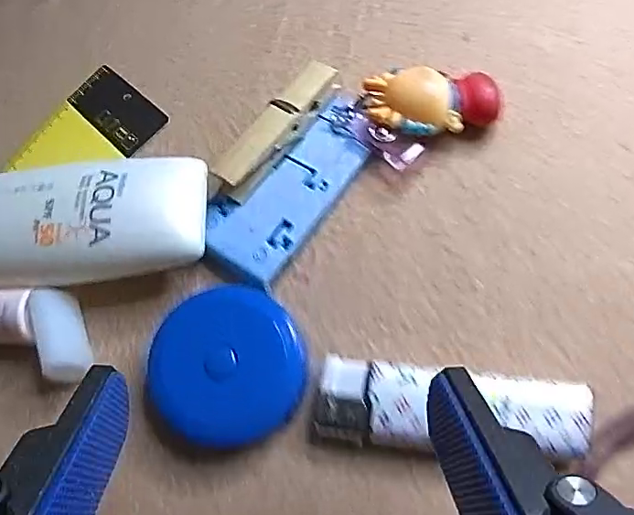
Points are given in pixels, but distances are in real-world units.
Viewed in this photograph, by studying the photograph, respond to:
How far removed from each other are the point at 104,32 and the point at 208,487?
212 mm

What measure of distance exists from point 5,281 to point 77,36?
0.140 metres

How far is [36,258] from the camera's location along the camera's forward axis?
17.6 cm

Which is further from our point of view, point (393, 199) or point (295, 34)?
point (295, 34)

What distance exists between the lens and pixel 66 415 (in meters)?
0.094

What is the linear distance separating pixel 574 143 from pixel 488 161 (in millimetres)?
36

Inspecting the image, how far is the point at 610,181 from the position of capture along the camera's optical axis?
0.184 metres

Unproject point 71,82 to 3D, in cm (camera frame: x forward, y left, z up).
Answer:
(23.8, 11.4, 8.2)

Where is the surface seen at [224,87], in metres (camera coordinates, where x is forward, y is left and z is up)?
(0.222, 0.037, 0.070)

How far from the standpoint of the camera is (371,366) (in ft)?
0.539

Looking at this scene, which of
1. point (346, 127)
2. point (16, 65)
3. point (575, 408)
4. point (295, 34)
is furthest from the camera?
point (16, 65)

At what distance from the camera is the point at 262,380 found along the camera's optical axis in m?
0.163

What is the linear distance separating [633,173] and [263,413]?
154 mm

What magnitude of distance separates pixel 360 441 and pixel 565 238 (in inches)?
3.74

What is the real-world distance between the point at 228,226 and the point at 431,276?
0.228 feet

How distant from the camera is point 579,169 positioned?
18.7 cm

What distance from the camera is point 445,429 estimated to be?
0.352 feet

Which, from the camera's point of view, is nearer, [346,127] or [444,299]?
[444,299]

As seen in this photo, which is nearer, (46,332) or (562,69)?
(46,332)

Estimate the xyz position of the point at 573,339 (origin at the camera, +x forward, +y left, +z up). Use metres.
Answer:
(0.166, -0.082, -0.027)

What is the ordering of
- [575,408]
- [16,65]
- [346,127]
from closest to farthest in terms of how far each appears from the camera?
[575,408] < [346,127] < [16,65]

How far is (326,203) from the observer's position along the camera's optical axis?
0.621 ft

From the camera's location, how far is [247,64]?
22.5 centimetres
